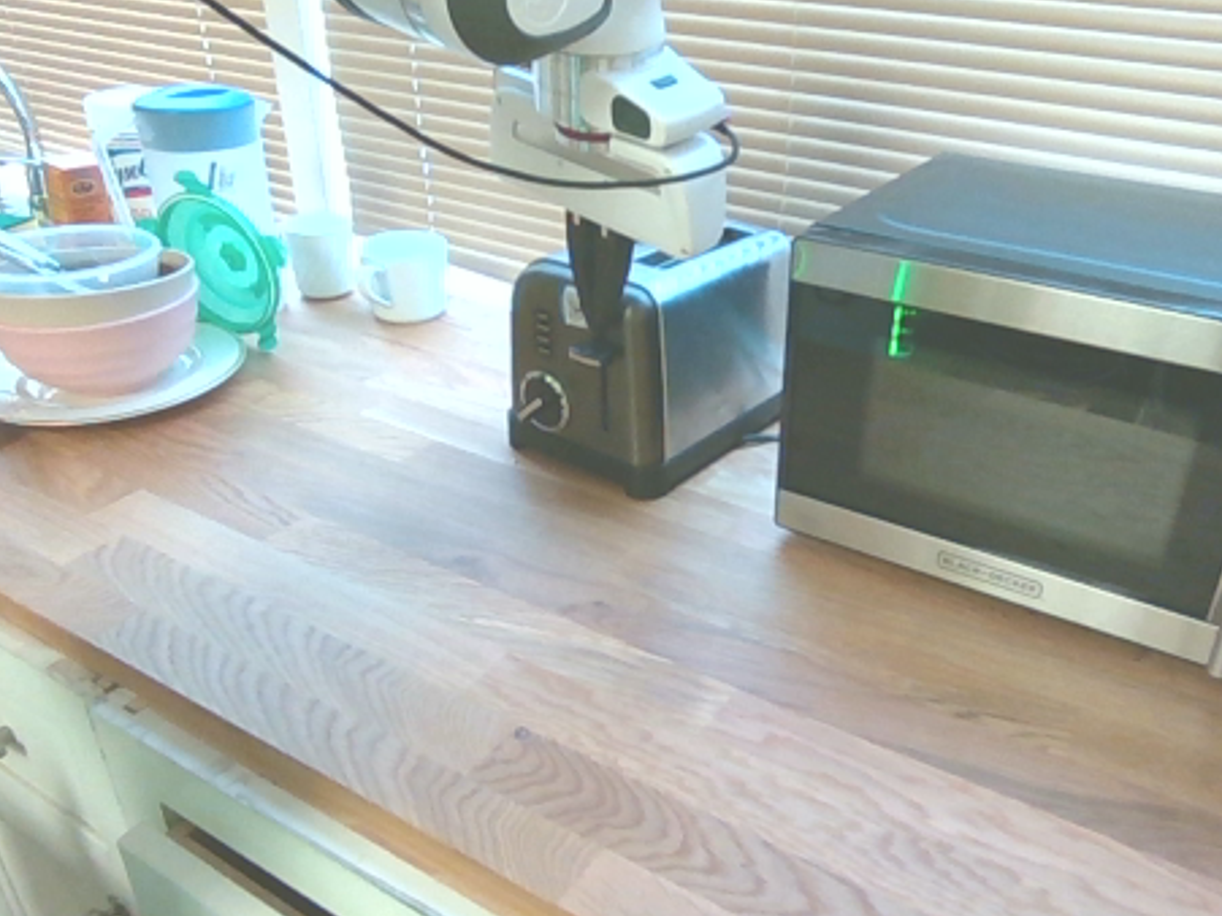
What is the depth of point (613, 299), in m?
0.803
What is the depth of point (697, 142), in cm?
68.1
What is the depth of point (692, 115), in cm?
66.3
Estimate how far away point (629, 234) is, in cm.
76.5
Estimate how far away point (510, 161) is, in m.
0.786
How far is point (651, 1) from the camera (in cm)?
65.8
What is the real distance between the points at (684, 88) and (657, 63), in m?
0.025
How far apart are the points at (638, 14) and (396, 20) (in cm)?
14.2
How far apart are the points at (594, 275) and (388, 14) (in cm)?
23.2
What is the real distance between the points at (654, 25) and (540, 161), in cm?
13.9
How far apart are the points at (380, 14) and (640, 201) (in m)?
0.192
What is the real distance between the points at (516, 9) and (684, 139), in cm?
13.5
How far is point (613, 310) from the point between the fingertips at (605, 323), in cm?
2.1
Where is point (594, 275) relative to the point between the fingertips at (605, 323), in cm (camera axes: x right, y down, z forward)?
-0.6, -3.1, -3.6
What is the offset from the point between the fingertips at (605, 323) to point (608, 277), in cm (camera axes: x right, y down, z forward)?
0.5, -2.7, -4.5
